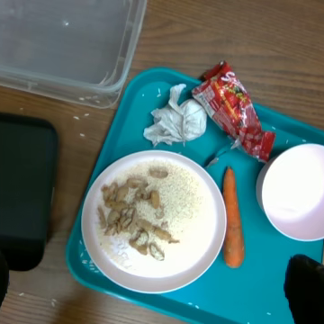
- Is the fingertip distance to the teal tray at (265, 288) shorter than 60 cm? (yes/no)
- Yes.
